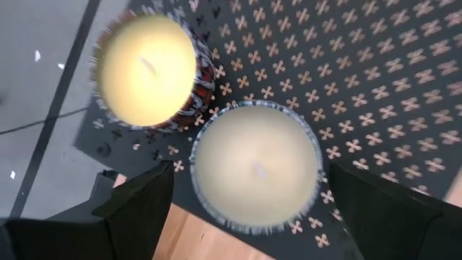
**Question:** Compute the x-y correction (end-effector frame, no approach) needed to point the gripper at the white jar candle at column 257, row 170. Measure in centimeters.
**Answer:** Right by 0.1 cm / up by 0.4 cm

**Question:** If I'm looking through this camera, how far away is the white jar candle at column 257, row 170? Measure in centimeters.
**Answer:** About 10.5 cm

